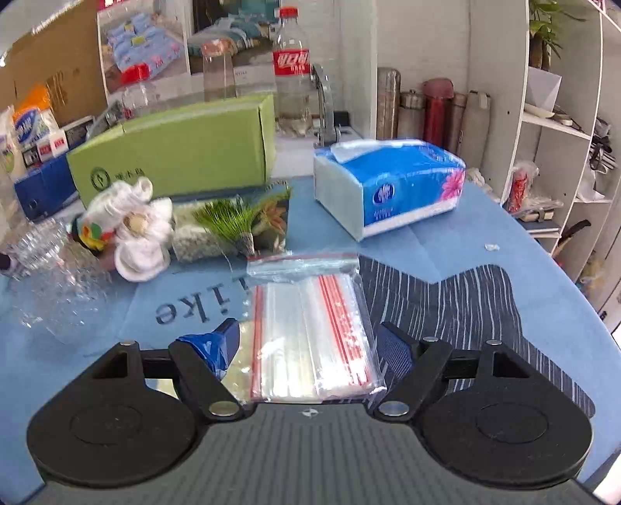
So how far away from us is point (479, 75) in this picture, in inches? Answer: 19.6 inches
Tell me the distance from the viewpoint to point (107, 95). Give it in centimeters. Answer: 44.9 centimeters
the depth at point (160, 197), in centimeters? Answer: 32.3 centimeters
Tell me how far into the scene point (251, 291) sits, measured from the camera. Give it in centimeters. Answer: 21.2 centimeters
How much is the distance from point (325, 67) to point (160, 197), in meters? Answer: 0.445 meters
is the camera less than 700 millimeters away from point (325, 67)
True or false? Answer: true
